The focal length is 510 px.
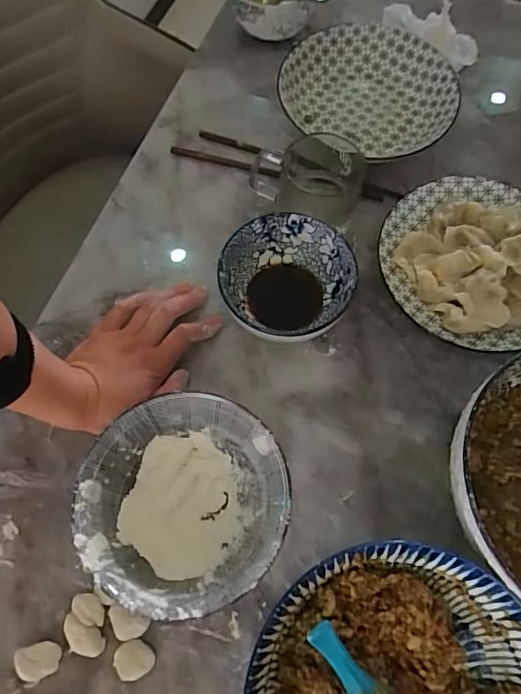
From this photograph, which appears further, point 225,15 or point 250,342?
point 225,15

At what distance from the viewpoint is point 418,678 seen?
14.47 inches

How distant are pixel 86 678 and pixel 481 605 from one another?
30.6cm

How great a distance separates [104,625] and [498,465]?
1.134 ft

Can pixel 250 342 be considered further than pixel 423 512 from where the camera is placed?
Yes

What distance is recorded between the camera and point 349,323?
1.675 ft

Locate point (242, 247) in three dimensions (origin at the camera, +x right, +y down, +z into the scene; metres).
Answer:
(-0.018, -0.096, 0.490)

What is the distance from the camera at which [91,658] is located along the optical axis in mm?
398

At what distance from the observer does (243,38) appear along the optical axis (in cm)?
64.5

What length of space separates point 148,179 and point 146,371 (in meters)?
0.239

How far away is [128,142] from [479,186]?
2.185 ft

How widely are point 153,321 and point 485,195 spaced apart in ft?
1.251

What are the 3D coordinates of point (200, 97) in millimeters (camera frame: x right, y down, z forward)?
(-77, -320, 652)

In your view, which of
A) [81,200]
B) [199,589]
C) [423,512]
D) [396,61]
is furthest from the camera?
[81,200]

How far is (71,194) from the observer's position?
0.987m

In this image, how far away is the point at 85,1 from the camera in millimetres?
732

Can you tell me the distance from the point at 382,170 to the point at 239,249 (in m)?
0.223

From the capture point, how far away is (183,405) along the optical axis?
0.407m

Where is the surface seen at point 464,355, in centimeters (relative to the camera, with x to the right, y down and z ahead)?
(20.0, 0.8, 49.9)

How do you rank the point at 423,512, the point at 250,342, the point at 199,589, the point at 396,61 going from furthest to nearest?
1. the point at 396,61
2. the point at 250,342
3. the point at 423,512
4. the point at 199,589

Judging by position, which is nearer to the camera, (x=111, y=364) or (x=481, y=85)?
(x=111, y=364)

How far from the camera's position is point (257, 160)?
56.8cm

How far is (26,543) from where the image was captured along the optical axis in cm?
43.4
